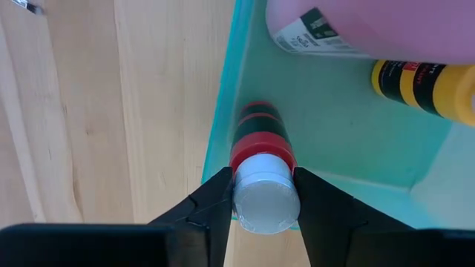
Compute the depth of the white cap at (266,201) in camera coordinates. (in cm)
9.1 centimetres.
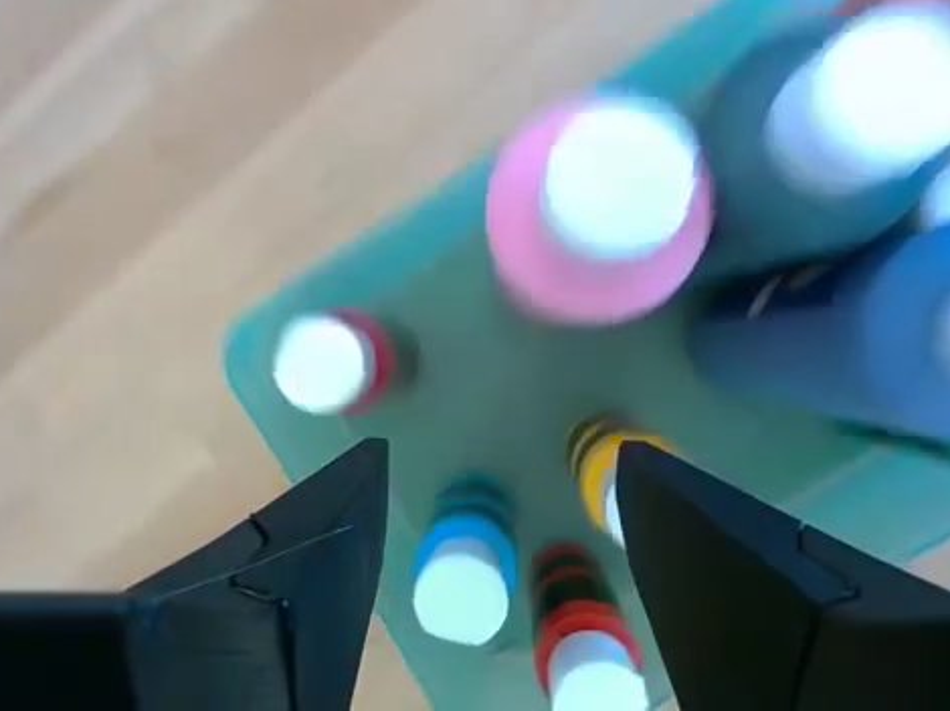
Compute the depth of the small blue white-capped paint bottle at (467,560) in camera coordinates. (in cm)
18.5 centimetres.
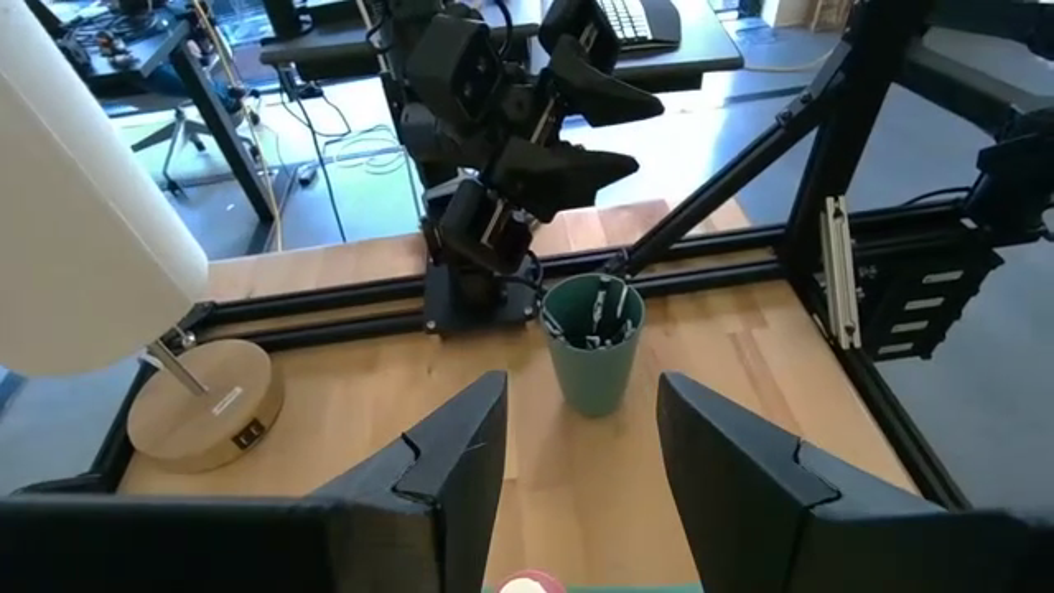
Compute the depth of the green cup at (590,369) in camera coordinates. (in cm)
44.1 centimetres.
